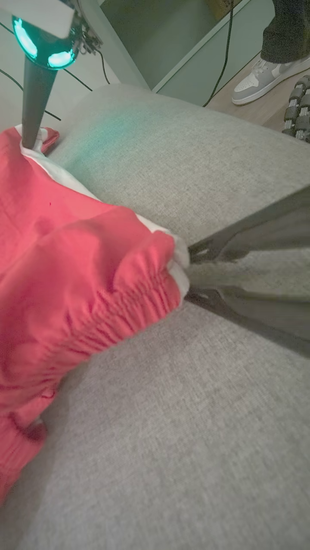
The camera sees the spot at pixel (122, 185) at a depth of 189 mm.
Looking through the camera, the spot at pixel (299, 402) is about 73 mm away.
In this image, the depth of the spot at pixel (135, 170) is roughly 192 mm.
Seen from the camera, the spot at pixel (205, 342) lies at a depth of 96 mm.
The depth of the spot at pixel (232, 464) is 73 mm.
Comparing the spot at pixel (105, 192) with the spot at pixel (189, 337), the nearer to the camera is the spot at pixel (189, 337).
